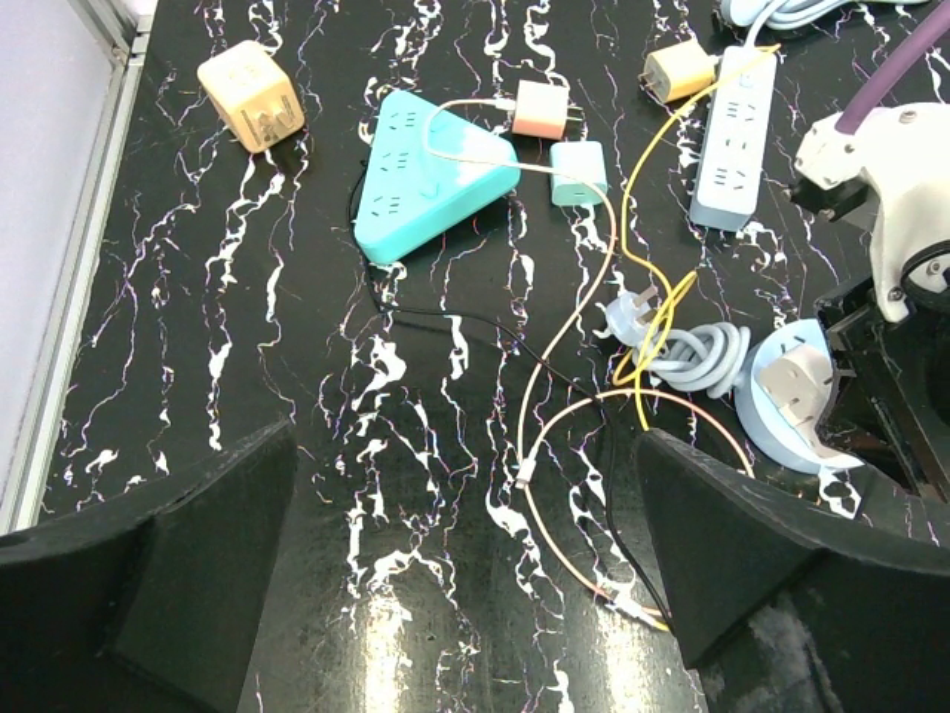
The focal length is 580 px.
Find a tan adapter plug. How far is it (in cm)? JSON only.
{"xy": [253, 92], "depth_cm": 45.0}
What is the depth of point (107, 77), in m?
0.574
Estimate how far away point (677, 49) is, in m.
0.490
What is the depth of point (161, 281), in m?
0.454
